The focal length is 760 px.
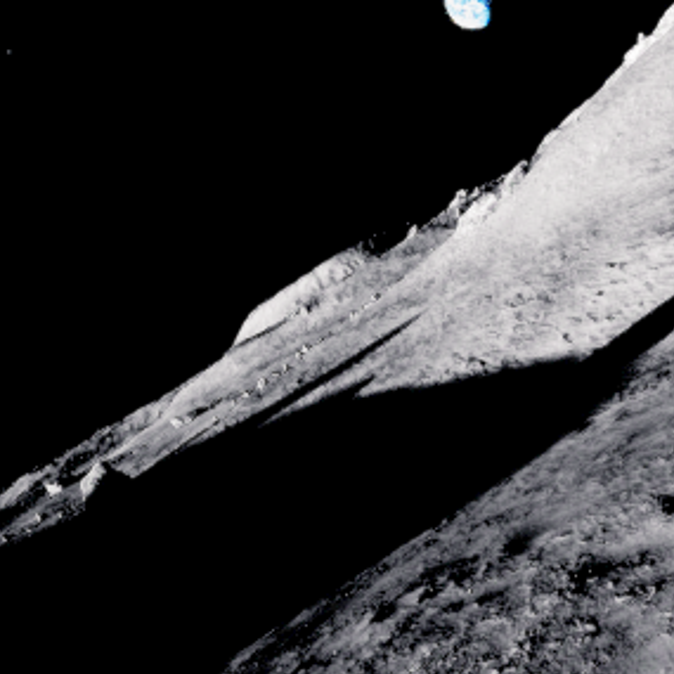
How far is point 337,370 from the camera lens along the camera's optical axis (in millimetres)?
77703

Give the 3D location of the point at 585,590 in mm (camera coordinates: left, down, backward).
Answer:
(-1979, 2011, -5666)

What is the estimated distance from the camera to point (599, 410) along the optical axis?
64.9 ft

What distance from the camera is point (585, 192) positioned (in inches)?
2640

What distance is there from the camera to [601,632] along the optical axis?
186 inches

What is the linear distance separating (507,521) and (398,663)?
4.21m

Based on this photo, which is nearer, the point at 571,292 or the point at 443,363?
the point at 571,292

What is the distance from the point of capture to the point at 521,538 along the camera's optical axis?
8490mm

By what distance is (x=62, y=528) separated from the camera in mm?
77200

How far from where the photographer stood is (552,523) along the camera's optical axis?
8265 mm

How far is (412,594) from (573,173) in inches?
2783

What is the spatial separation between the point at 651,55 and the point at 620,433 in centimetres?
7772

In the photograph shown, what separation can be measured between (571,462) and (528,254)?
54.6m

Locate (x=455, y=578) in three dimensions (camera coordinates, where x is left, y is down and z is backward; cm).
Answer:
(-140, 283, -848)

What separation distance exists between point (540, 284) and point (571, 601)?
45.8 m

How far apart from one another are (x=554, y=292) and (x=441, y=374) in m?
8.60

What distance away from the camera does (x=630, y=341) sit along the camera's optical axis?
95.7ft

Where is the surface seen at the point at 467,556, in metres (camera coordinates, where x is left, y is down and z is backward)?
(-1.70, 2.85, -9.38)

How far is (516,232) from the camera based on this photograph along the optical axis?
75.5 m
